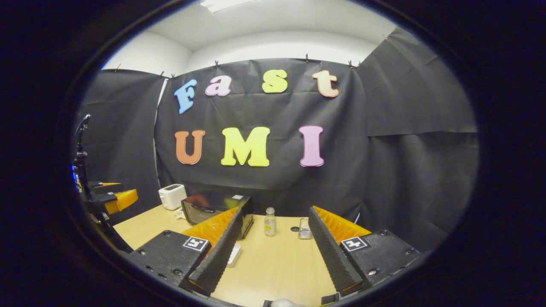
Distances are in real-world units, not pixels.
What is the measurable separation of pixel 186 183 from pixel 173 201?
0.952 feet

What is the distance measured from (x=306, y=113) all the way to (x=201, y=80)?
39.19 inches

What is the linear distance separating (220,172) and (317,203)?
2.515ft

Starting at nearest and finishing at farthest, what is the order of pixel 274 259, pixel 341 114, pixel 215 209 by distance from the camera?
1. pixel 274 259
2. pixel 215 209
3. pixel 341 114

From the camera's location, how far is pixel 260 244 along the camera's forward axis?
0.547 metres

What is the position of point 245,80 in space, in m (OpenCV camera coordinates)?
(-0.221, -0.693, 0.912)

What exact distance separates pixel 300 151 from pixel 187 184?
995 millimetres

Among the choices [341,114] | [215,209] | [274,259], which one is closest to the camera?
[274,259]

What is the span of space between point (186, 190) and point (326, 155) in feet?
3.990

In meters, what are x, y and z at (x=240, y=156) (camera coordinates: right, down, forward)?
(-0.239, -0.002, 0.961)

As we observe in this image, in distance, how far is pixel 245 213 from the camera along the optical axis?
64.8 centimetres

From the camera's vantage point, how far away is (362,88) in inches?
30.60

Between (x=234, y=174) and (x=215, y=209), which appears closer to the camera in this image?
(x=215, y=209)

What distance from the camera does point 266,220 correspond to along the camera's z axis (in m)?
0.616

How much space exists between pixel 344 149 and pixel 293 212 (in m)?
0.634

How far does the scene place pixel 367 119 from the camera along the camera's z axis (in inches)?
31.08

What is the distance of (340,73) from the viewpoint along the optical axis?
812mm

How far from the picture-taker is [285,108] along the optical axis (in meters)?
0.914

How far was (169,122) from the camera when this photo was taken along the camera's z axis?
0.982 metres

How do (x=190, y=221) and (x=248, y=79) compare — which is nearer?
(x=190, y=221)

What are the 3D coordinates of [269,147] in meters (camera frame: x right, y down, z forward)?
(-0.027, -0.072, 0.939)

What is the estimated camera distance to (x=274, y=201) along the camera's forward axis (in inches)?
37.16
